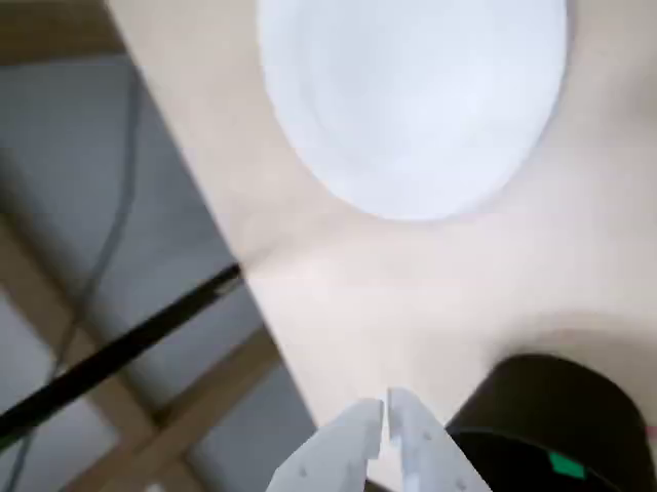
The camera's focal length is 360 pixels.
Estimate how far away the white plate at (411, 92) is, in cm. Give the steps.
True size ≈ 16.1 cm
Edges: (274, 110), (552, 110)
Apparent size = 552 − 274 = 278 px
Depth = focal length × true size / apparent size = 360 × 16.1 / 278 = 20.8 cm
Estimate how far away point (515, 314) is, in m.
0.23
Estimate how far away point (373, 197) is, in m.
0.24
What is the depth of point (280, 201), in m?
0.31
